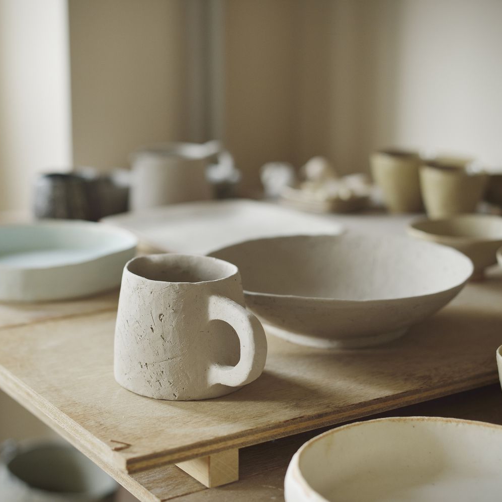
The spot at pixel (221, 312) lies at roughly 80.4 centimetres from the camera.
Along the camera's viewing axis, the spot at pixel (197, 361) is 81.5 centimetres out.
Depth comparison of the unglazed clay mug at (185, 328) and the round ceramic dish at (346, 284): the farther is the round ceramic dish.
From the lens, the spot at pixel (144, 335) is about 81.8 centimetres away.
